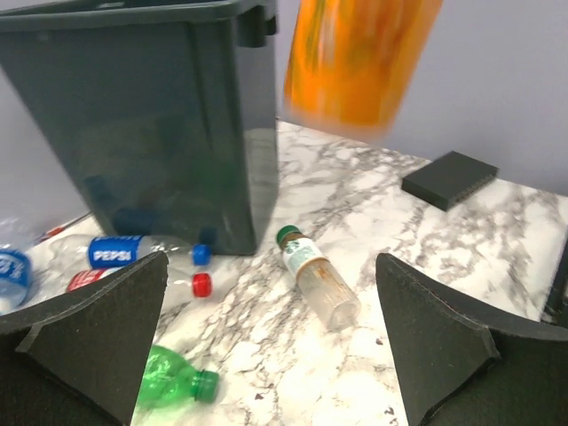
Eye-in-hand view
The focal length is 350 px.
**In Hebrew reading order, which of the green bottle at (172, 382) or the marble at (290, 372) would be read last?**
The green bottle.

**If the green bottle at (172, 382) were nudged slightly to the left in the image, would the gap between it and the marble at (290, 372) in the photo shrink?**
No.

